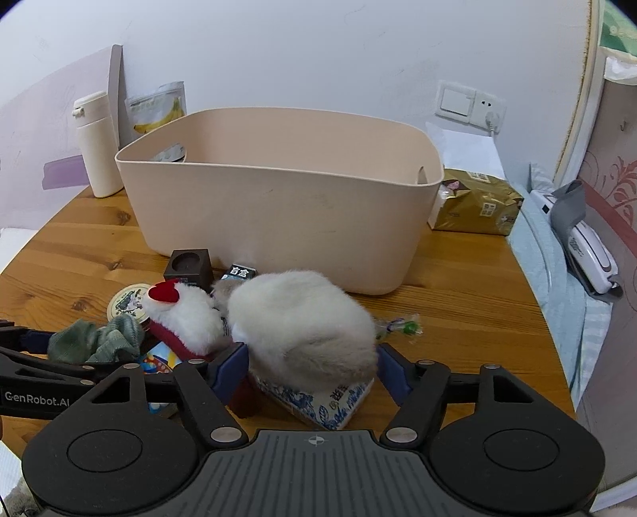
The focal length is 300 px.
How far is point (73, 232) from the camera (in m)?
0.323
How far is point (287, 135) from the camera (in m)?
0.350
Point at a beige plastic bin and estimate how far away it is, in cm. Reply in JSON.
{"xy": [273, 189], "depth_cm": 18.8}
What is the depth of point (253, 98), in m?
0.578
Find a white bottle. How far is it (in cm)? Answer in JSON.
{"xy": [91, 110], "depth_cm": 29.0}
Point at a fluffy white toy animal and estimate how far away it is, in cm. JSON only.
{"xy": [308, 336], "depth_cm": 13.3}
